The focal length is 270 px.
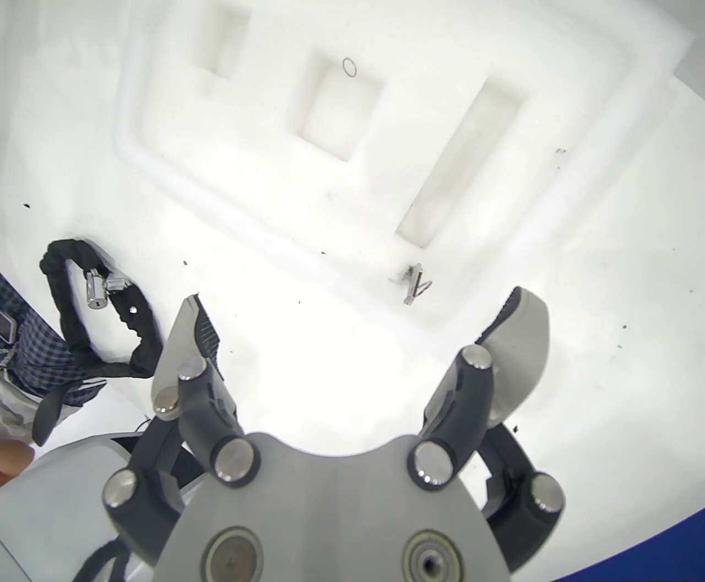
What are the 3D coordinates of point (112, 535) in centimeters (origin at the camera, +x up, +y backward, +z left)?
(-38.0, -33.7, 34.4)

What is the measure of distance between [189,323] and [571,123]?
0.648 feet

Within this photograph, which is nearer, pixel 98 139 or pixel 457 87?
pixel 457 87

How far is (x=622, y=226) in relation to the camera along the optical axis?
150 millimetres

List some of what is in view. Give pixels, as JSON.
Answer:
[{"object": "small ring", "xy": [348, 65]}]

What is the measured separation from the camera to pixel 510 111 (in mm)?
127

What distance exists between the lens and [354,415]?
26.2 centimetres

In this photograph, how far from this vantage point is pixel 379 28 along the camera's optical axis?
134mm

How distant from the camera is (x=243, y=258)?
0.807ft

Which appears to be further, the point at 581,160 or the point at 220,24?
the point at 220,24

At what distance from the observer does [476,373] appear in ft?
0.25

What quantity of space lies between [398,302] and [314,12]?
0.587 feet

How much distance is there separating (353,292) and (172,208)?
20.3cm

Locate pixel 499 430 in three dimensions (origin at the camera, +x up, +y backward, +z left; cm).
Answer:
(-4.9, -8.2, -5.0)

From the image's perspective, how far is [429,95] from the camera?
138 millimetres

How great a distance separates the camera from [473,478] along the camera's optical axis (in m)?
0.24

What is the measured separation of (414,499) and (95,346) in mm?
509

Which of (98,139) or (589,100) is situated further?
(98,139)
